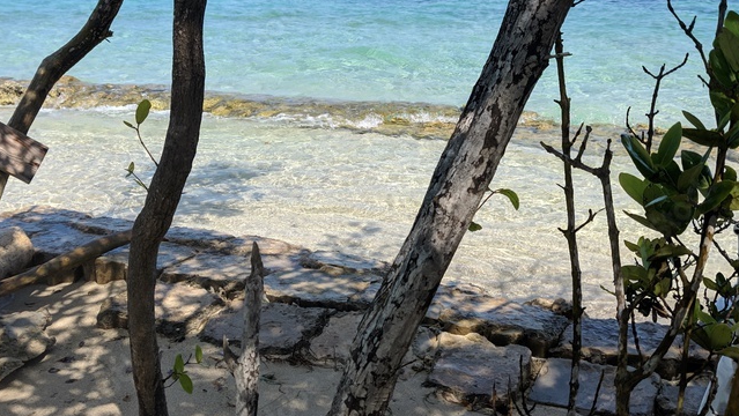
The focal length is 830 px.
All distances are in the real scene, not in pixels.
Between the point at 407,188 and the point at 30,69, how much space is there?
9164 mm

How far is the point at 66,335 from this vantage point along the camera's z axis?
140 inches

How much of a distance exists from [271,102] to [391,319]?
9798 mm

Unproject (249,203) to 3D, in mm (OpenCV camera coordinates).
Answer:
(-927, -33, 6386)

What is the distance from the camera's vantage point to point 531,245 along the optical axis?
17.6ft

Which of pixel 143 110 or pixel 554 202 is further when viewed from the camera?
pixel 554 202

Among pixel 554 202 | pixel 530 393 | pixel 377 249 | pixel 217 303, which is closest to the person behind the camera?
pixel 530 393

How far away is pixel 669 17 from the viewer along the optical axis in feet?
59.8

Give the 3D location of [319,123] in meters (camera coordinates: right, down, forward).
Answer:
(-0.58, -1.00, 9.67)

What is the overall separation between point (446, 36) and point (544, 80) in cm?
491

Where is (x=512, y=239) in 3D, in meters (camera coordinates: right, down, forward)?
(0.95, 0.21, 5.49)

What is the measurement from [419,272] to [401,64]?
42.1 feet

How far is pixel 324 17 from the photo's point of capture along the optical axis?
66.0 ft

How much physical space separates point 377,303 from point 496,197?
5.36 meters

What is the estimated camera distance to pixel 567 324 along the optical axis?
3455 millimetres

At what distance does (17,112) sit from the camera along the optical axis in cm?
261

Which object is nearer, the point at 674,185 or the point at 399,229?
the point at 674,185

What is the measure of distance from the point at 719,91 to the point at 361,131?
8269 mm

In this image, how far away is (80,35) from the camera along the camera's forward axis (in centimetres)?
245

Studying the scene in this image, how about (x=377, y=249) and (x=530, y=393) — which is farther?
(x=377, y=249)

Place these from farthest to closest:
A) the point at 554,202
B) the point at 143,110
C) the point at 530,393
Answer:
the point at 554,202 > the point at 530,393 > the point at 143,110

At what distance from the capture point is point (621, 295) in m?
1.27

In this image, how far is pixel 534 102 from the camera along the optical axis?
10725mm
